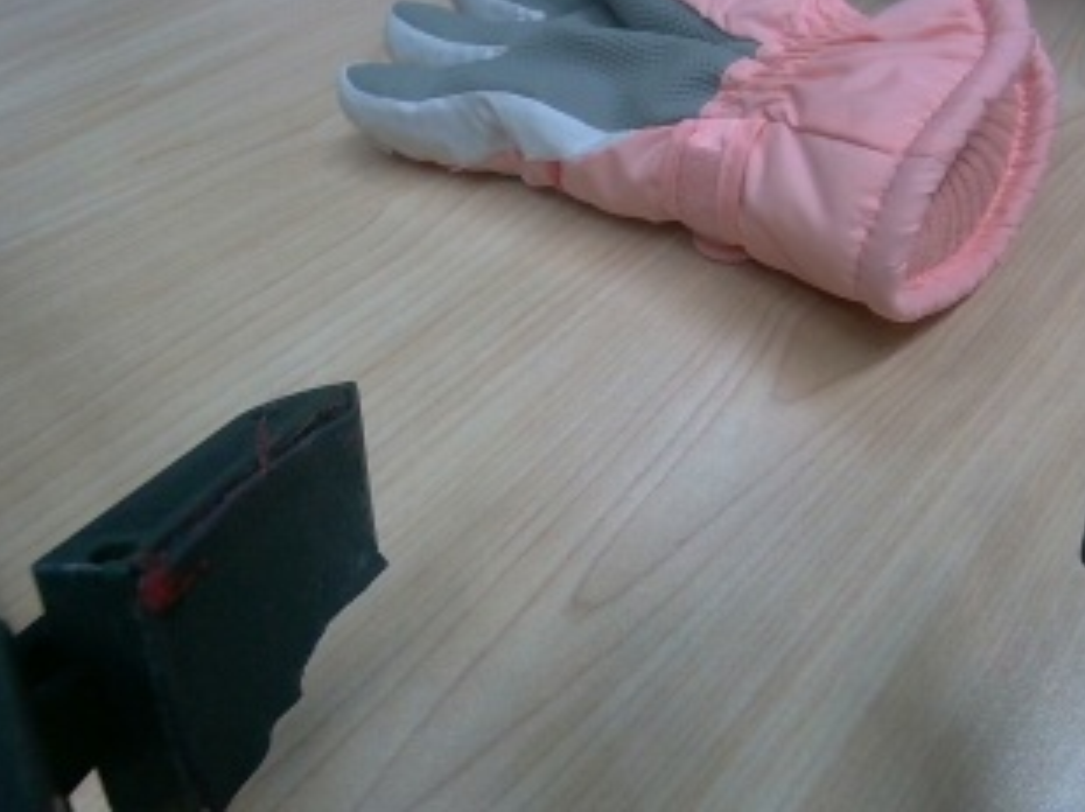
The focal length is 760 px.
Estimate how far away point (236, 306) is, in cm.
19.4
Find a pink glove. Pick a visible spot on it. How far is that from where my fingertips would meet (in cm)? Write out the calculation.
Where the fingertips would meet: pixel (722, 443), depth ≈ 11.4 cm
Pink glove: pixel (775, 120), depth ≈ 16.6 cm
Forward = object depth - fingertip depth = 16.6 - 11.4 = 5.2 cm
Right of the fingertips ≈ 1.6 cm
Down from the fingertips ≈ -6.7 cm
Total distance = sqrt(forward^2 + right^2 + down^2) = sqrt(5.2^2 + 1.6^2 + (-6.7)^2) = 8.6 cm
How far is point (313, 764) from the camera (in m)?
0.117
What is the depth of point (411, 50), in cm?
24.2
